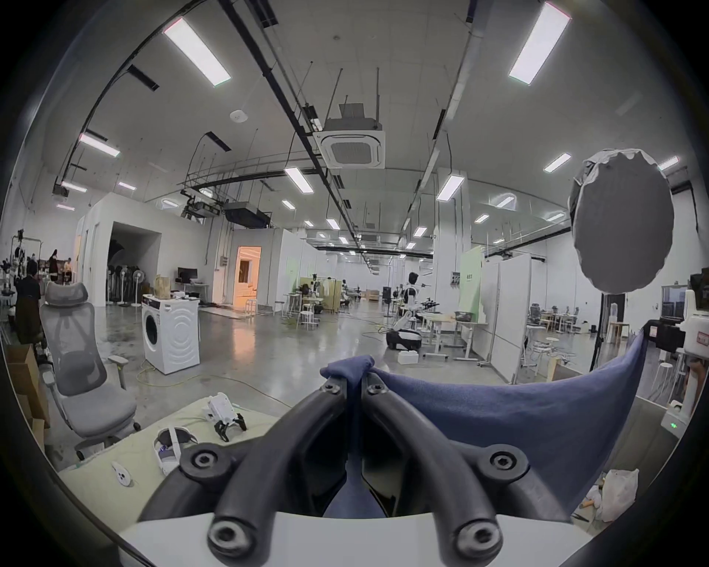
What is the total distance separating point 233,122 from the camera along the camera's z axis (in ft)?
12.55

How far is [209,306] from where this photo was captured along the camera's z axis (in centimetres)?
616.7

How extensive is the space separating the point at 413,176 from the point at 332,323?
5425 mm

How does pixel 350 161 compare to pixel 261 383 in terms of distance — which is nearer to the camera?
pixel 261 383

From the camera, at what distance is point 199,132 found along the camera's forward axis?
3.87 m

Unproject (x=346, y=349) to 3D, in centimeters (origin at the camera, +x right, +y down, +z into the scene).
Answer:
(-17.1, 126.0, 389.0)

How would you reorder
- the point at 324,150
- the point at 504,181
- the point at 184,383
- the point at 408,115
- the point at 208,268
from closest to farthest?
the point at 184,383, the point at 324,150, the point at 408,115, the point at 504,181, the point at 208,268

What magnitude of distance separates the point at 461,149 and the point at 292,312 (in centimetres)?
694.5

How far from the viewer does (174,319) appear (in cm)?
172.8

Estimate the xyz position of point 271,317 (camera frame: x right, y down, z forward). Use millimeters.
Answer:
(-2641, 1059, 6233)

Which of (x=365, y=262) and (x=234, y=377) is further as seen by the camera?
(x=365, y=262)

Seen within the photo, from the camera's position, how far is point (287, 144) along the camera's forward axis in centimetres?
498.9

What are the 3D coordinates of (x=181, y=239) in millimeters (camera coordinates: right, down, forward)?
(-5980, -1517, 5463)

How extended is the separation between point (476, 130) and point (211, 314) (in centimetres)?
866.7

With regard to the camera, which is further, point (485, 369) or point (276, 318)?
point (276, 318)

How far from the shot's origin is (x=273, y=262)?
21.981 feet

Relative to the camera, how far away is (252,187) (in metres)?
6.38

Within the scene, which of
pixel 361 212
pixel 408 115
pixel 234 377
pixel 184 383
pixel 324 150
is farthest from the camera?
pixel 361 212

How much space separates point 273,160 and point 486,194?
23.875 feet

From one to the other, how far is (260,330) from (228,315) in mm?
1788

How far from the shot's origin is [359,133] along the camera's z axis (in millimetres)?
2432

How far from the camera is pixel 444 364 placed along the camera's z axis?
319.9cm

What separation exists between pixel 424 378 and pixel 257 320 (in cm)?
466.3
